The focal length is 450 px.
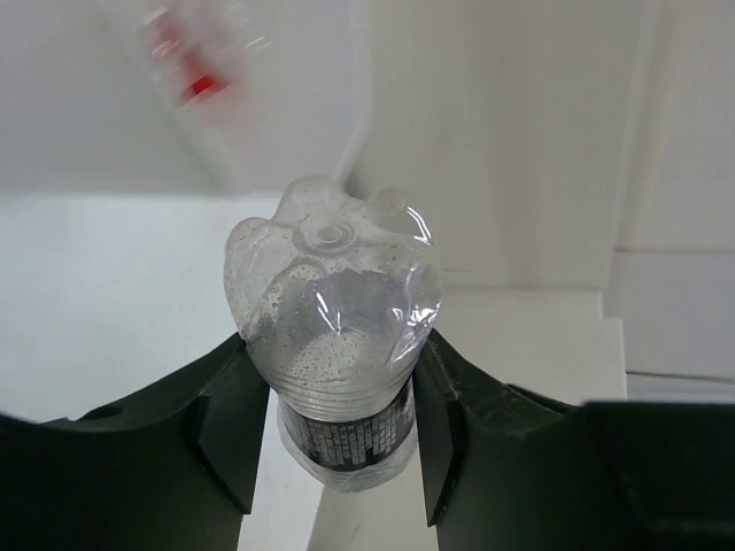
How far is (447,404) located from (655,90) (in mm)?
772

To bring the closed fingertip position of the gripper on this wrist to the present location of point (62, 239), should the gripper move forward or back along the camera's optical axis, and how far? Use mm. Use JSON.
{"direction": "forward", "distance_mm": 253}

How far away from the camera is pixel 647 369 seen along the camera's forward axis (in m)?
1.258

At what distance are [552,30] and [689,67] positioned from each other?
0.199 m

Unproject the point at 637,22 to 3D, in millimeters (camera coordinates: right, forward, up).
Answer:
(362, 578, 334)

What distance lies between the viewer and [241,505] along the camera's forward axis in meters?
0.105

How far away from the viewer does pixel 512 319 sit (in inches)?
41.94

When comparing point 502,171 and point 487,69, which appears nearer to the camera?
point 487,69

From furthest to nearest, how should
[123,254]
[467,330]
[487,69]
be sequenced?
[467,330] > [487,69] > [123,254]

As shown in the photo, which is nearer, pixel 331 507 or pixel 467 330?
pixel 331 507

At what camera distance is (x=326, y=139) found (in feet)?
1.101

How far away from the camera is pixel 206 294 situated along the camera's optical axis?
57.6 centimetres

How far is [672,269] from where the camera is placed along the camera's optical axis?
0.944 meters

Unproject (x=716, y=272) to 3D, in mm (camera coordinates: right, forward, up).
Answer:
(739, 922, 15)

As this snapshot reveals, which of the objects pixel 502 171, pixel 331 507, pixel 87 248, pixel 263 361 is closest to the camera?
pixel 263 361

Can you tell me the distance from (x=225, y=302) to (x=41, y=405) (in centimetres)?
25.4

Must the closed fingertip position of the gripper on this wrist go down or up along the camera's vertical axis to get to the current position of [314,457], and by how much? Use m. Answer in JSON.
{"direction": "down", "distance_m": 0.034}

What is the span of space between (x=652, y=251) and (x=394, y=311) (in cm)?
100.8

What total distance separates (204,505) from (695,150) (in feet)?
2.928

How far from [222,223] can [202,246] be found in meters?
0.049

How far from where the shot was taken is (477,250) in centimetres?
104.3

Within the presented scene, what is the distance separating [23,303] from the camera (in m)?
0.375

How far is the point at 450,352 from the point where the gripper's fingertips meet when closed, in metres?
0.047

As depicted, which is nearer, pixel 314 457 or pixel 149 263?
pixel 314 457

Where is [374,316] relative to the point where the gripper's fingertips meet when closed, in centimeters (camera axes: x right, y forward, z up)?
(0.9, -4.3, 0.8)

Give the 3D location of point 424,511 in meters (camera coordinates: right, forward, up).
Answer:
(0.130, 0.888, -0.459)

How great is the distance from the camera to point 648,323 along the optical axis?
1099mm
